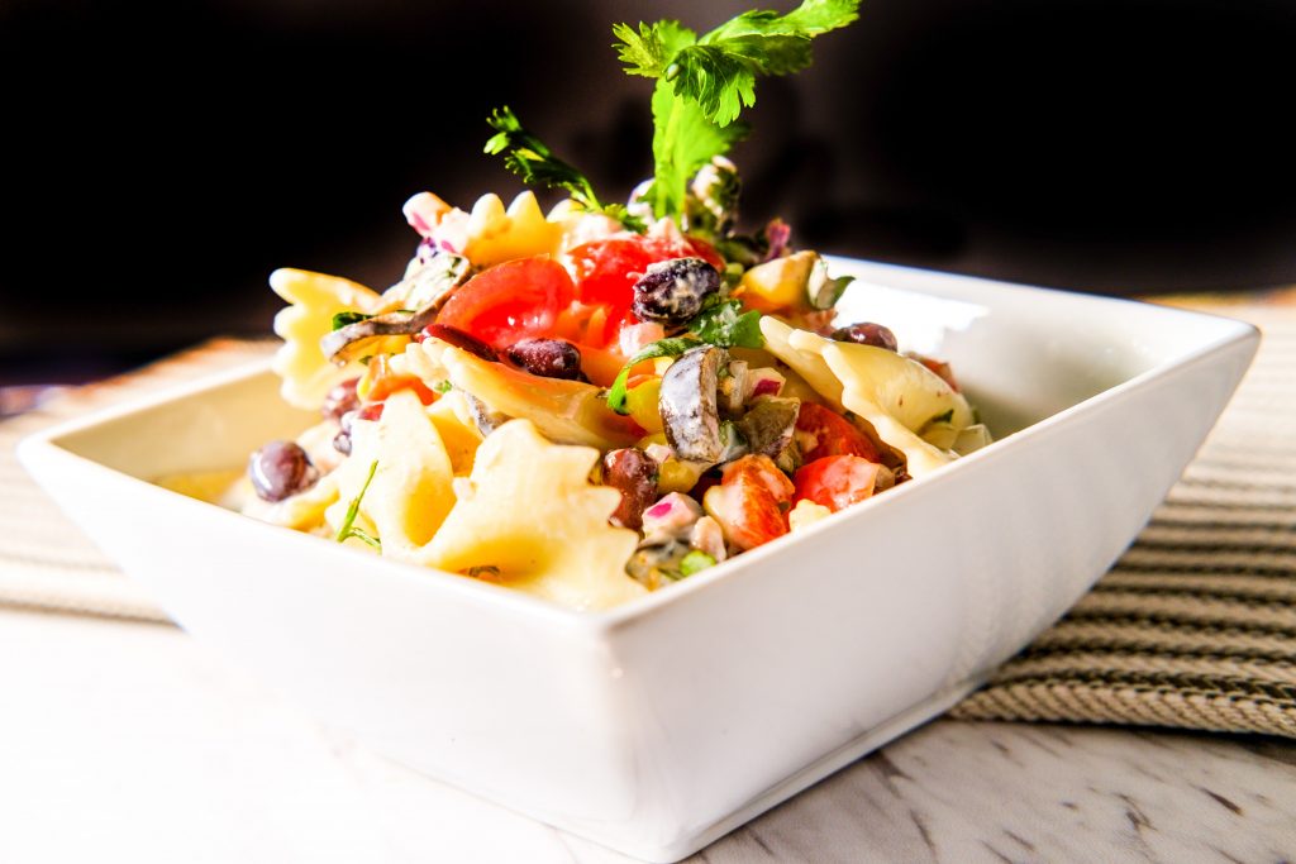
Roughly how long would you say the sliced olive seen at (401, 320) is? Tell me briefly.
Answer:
close to 25 millimeters
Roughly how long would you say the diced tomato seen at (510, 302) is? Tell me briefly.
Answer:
close to 20 millimeters
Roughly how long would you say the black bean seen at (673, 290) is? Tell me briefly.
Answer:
close to 13 millimeters
